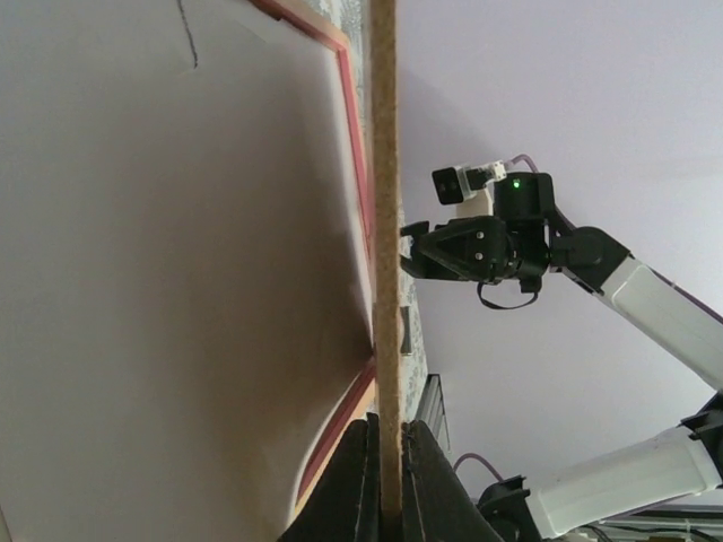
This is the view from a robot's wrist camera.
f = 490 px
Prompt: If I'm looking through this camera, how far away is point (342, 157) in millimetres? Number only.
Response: 491

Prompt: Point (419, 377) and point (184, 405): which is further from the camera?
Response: point (419, 377)

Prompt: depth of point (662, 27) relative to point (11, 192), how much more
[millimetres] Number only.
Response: 468

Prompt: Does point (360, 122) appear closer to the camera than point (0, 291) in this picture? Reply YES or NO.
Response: NO

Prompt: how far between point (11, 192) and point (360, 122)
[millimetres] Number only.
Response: 409

